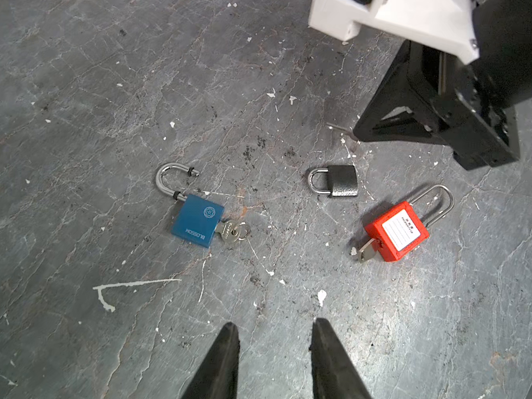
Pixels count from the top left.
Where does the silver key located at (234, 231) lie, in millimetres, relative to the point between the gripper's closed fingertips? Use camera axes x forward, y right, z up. (152, -37, 12)
